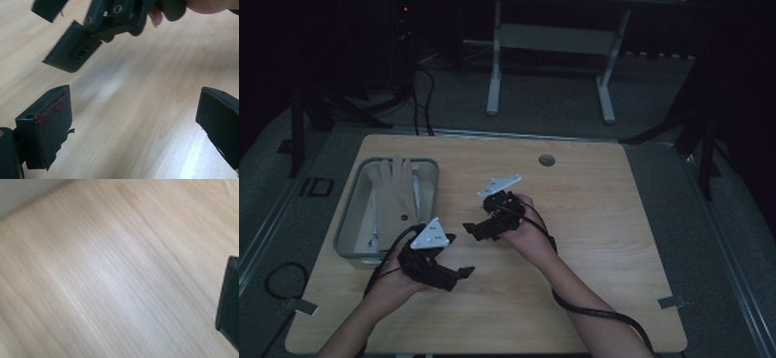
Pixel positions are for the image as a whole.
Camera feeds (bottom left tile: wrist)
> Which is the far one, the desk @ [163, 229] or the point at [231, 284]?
desk @ [163, 229]
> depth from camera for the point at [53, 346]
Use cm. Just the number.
18
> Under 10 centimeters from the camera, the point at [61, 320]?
No
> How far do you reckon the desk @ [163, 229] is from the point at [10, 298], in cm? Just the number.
11
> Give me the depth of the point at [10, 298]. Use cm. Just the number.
19
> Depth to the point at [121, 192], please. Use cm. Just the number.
24
